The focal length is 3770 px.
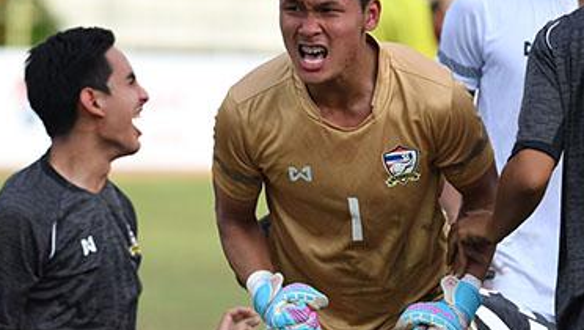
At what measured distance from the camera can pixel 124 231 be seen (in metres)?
13.6

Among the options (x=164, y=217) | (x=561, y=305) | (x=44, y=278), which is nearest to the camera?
(x=561, y=305)

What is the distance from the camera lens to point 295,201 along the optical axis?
12328 mm

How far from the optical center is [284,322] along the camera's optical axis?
11.7 m

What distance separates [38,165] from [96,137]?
0.96 feet

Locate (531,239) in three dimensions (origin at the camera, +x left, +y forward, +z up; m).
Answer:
(-0.95, 14.92, -0.30)

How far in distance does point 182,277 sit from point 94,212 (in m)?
23.2

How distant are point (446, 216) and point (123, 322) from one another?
50.2 inches

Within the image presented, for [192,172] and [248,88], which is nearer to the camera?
[248,88]

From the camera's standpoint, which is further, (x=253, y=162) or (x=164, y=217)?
(x=164, y=217)

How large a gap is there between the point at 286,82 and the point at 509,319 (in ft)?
4.95

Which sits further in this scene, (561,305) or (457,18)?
(457,18)

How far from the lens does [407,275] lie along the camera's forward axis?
12462mm

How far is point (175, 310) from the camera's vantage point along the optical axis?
105 ft

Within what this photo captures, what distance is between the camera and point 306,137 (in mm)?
12057

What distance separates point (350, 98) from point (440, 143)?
1.09 feet

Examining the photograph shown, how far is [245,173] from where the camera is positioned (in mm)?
12299

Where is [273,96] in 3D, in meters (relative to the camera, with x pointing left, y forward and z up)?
(0.06, 12.18, 0.22)

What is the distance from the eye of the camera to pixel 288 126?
39.6 ft

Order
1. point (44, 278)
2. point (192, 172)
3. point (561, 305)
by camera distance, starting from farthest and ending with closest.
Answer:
1. point (192, 172)
2. point (44, 278)
3. point (561, 305)

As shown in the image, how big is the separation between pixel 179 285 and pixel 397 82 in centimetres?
2344

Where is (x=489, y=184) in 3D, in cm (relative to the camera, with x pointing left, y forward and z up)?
(-64, 1231, -6)

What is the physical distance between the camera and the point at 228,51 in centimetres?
7317
